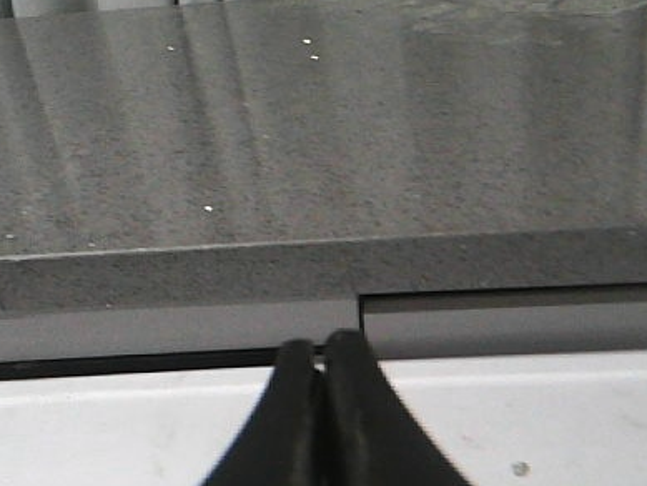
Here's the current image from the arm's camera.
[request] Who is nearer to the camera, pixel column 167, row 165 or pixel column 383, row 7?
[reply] pixel column 167, row 165
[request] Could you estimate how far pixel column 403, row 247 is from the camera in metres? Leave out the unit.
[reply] 0.483
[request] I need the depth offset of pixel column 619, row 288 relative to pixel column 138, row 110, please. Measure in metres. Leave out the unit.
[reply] -0.204
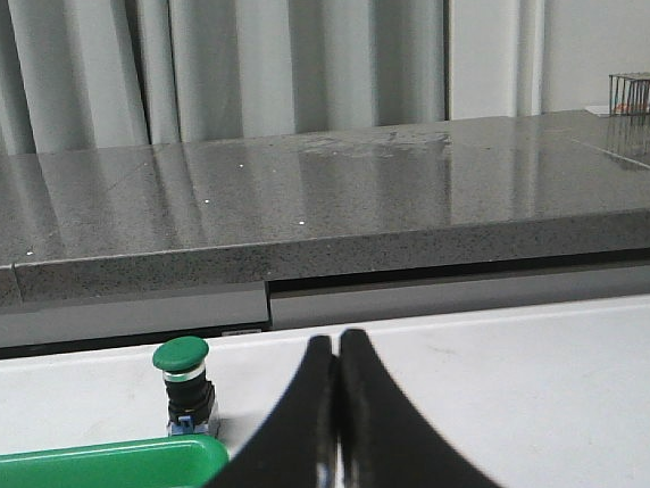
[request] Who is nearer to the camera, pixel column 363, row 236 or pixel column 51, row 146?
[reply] pixel column 363, row 236
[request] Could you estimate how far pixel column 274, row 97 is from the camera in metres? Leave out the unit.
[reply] 1.122
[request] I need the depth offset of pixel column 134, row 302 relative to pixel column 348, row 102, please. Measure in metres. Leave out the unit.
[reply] -0.601
